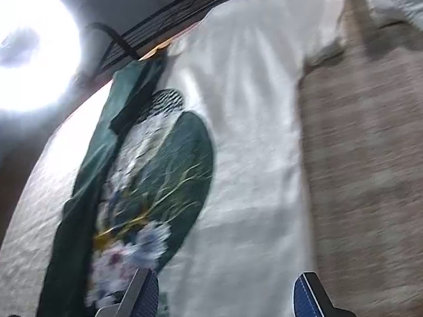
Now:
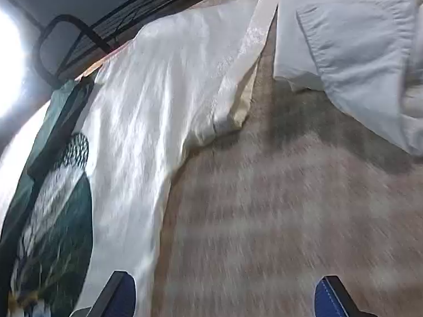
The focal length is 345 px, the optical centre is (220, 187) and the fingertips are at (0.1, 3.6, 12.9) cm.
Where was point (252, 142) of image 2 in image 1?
[357, 57]
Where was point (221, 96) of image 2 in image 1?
[322, 33]
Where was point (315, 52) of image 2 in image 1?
out of view
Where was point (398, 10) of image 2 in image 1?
out of view
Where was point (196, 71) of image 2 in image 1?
[287, 26]
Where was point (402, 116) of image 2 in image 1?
out of view
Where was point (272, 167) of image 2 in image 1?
[380, 68]
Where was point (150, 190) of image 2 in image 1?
[275, 101]
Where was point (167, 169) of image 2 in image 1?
[291, 83]
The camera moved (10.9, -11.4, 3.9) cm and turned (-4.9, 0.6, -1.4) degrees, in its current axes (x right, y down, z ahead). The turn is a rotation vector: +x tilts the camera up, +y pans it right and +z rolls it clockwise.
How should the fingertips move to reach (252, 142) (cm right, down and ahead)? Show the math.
In image 1: (357, 57)
Lens distortion: too large to triangulate
Depth ~ 24.9 cm
Right of the camera = (x - centre x) * depth / focal length = (252 - 220) * 24.9 / 345 = 2.3 cm
Down from the camera = (y - centre y) * depth / focal length = (142 - 187) * 24.9 / 345 = -3.2 cm
Offset = (right, down, depth) - fingertips = (2.3, -3.2, 24.9) - (0.1, 3.6, 12.9) = (2.2, -6.8, 12.0) cm
Between the fingers? no
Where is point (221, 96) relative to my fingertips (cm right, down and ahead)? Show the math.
In image 1: (322, 33)
Lens distortion: too large to triangulate
Depth ~ 27.7 cm
Right of the camera ~ 0.1 cm
Down from the camera ~ -7.5 cm
Offset = (right, down, depth) - fingertips = (0.1, -7.5, 27.7) - (0.1, 3.6, 12.9) = (0.0, -11.1, 14.8) cm
Between the fingers? no
